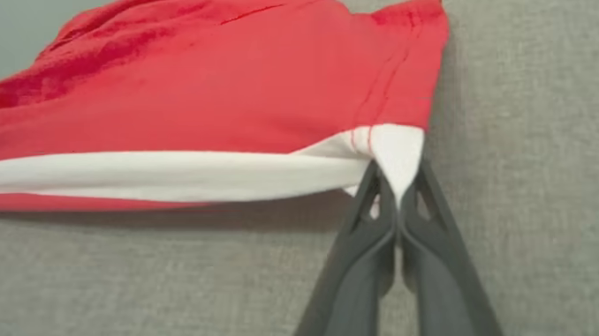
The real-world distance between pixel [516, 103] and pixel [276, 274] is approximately 9.9 centimeters.
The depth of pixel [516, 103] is 14.0 centimeters.
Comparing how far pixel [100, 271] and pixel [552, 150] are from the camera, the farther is pixel [100, 271].
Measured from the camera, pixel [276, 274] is 14.6 centimeters away.
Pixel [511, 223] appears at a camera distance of 11.6 centimeters.
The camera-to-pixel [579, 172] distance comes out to 11.5 centimeters.
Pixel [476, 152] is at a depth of 13.6 centimeters.
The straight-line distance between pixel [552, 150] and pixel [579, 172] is 1.1 centimeters.
